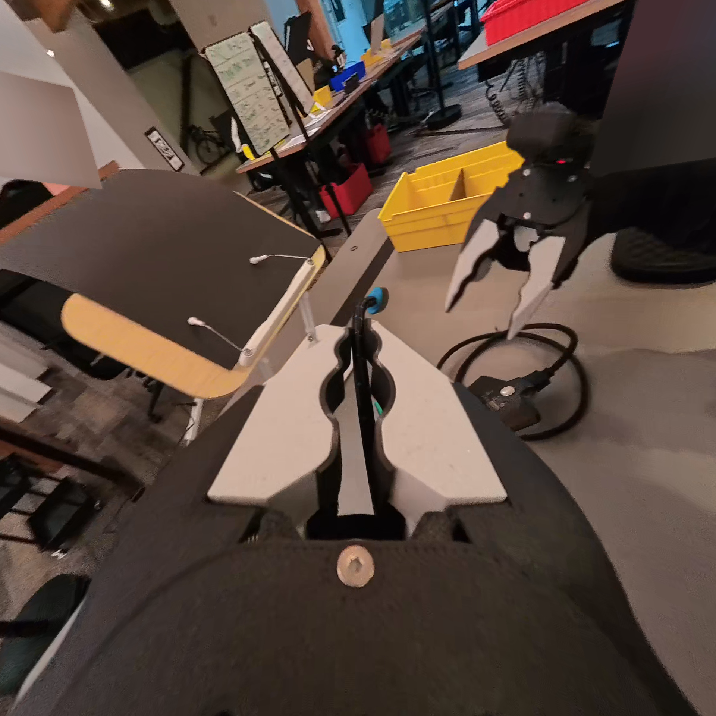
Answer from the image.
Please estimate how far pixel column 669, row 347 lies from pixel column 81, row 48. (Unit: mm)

Roughly 8378 mm.

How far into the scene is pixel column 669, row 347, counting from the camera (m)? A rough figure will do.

Roughly 0.36 m.

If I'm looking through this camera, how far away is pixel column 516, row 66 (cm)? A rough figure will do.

Roughly 324 cm.

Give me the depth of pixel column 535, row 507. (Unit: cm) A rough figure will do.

Roughly 6 cm.

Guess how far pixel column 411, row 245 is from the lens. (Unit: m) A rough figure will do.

Roughly 0.71 m.

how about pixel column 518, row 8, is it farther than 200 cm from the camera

No.

